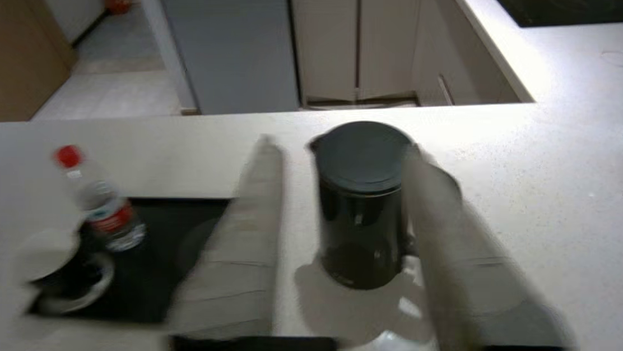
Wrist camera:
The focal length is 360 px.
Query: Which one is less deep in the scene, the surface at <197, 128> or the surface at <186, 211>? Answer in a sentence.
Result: The surface at <186, 211> is closer to the camera.
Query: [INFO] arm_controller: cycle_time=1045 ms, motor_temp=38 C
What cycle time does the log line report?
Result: 1045 ms
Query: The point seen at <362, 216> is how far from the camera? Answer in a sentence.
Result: It's 16.3 inches away.
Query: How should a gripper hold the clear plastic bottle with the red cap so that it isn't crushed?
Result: Gently, around its body
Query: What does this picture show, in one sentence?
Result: A gripper's two fingers are positioned around a black lidded container on a light kitchen counter, with a red-capped bottle off to the left.
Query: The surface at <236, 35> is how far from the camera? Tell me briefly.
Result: Looks like 72.7 inches.
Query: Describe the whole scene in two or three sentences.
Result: A black cylindrical container with a dark lid stands on a pale countertop between two blurry gripper fingers. To the left, a clear bottle with a red cap and a white-topped item are on or near a black surface. Light cabinets and part of a floor can be seen in the background.
